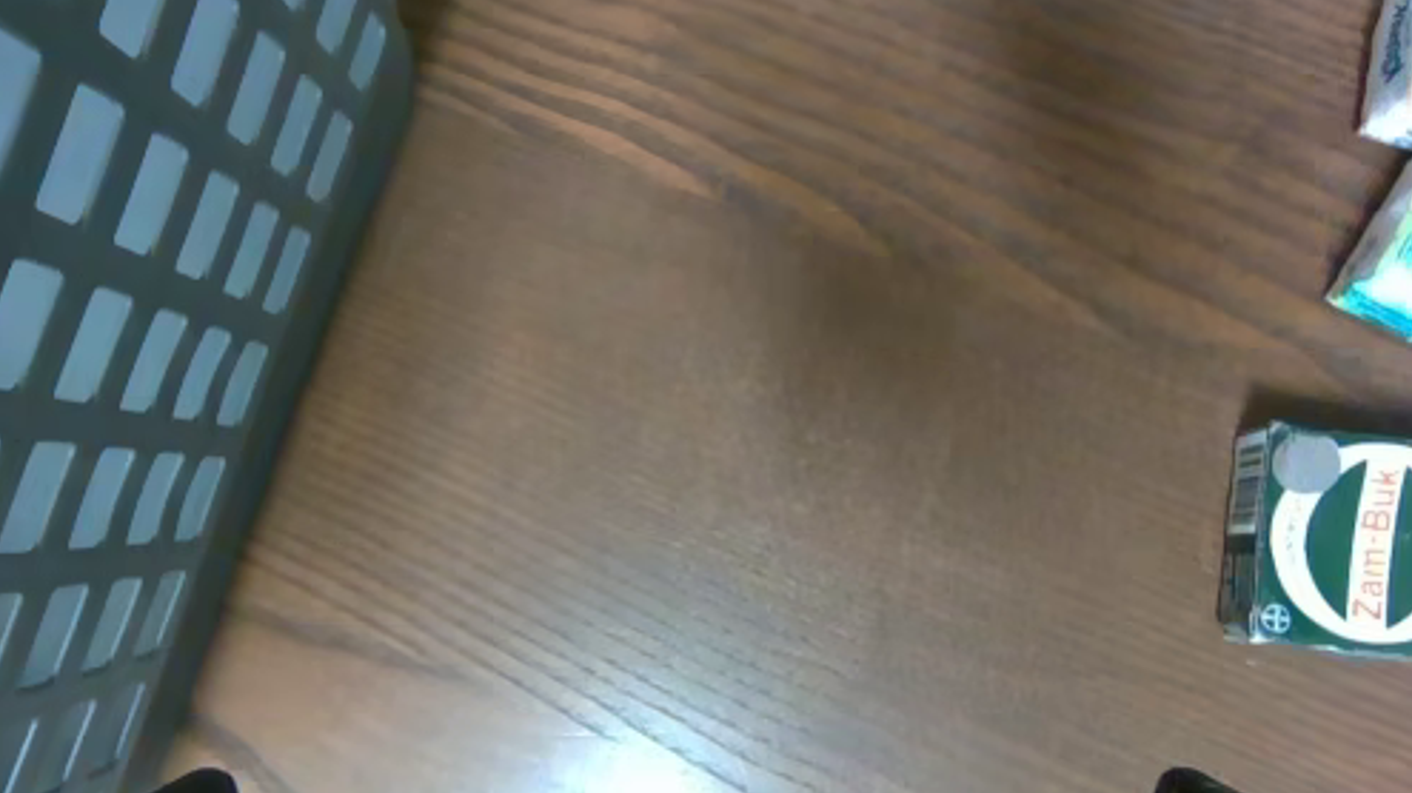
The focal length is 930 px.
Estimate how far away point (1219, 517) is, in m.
0.284
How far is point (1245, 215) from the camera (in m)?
0.288
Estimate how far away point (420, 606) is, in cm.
31.6
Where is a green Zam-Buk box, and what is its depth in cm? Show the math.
Pixel: (1364, 512)
Edge pixels: (1351, 655), (1377, 437)
Apparent size = sqrt((1377 - 1351)^2 + (655 - 437)^2) = 220 px
Physical size ≈ 6.1 cm
Distance = focal length * physical size / apparent size = 930 * 6.1 / 220 = 25.8 cm
